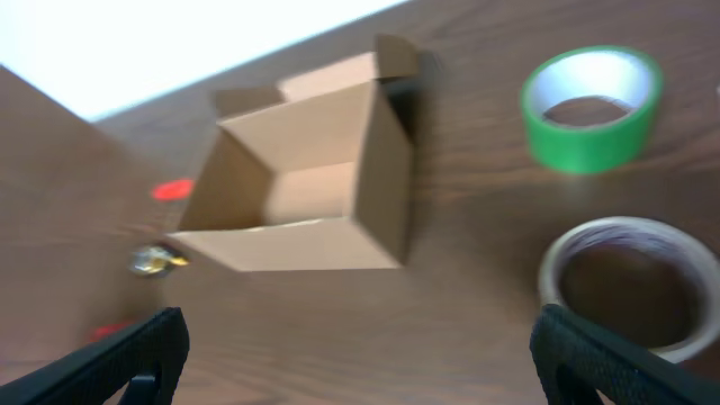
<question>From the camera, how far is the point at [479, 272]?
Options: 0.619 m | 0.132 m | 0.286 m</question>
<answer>0.286 m</answer>
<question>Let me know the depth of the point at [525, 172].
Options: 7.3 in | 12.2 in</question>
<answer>12.2 in</answer>
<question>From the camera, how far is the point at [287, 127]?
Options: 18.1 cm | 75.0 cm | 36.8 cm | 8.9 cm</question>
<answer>36.8 cm</answer>
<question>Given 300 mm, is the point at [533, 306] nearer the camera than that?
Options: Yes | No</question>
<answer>Yes</answer>
